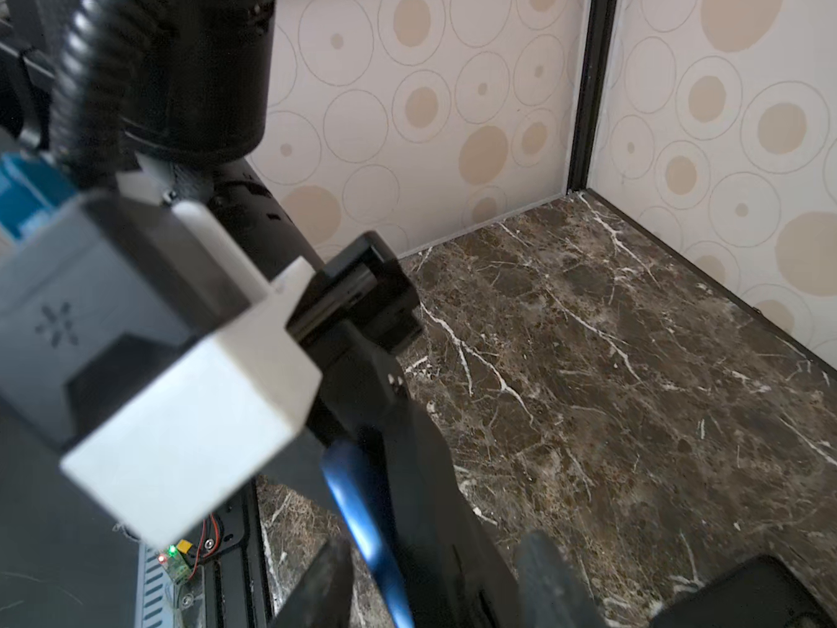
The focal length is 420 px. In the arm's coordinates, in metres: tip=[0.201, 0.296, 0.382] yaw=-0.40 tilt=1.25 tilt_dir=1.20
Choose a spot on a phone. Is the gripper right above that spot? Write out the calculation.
Phone: at (752, 627)
Where the gripper would land: (434, 566)
Error right in the image ≈ 0.255 m
Error up in the image ≈ 0.044 m (measured parallel to the ground, though from here the point appears below the landing spot)
Image right, in the arm's axes = (cos(yaw), sin(yaw)) = (cos(-0.40), sin(-0.40)) = (0.921, -0.389)
Image up, in the arm's axes = (-sin(yaw), cos(yaw)) = (0.389, 0.921)
Move = error right × image right + error up × image up = 0.255 × (0.921, -0.389) + 0.044 × (0.389, 0.921) = (0.252, -0.059) m
New position = tip + move = (0.201, 0.296) + (0.252, -0.059) = (0.453, 0.237) m
Length of the move = √(0.252² + (-0.059)²) = 0.259 m
Lined up (within 0.02 m)? 0.259 ≥ 0.02, so no
